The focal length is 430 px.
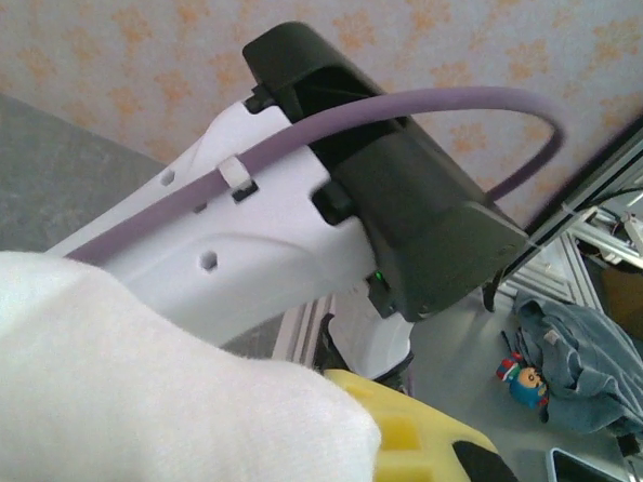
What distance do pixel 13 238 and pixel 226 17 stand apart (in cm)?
37.7

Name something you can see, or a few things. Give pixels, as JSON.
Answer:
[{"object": "shirt", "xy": [136, 387]}]

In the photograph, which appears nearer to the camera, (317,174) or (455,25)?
(317,174)

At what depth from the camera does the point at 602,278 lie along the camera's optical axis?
8.674ft

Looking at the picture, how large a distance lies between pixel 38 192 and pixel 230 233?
1.727 ft

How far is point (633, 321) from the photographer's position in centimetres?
243.7

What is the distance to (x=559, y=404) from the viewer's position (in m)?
0.614

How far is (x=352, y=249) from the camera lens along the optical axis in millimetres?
121

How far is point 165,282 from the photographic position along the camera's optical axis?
125 millimetres

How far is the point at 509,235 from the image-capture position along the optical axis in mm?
128

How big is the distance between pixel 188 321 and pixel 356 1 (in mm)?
509

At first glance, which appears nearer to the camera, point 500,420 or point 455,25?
point 455,25

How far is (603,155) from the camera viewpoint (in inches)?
23.18

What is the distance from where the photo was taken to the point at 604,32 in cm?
49.6

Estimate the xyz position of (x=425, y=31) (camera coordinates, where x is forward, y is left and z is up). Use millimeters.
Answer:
(525, -130, 260)

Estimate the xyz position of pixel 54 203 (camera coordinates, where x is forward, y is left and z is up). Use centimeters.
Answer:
(52.9, 33.8, 4.7)

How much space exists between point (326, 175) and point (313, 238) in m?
0.019

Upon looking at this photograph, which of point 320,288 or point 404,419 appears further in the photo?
point 320,288
